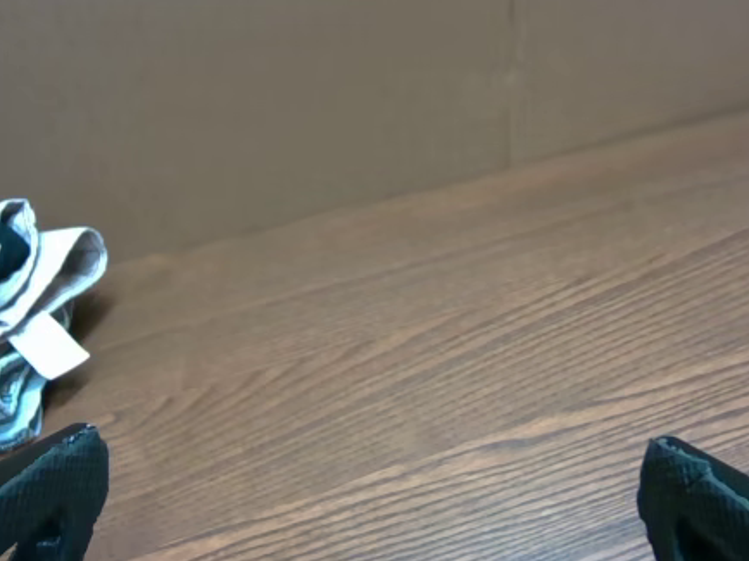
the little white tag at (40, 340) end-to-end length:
4.5 centimetres.
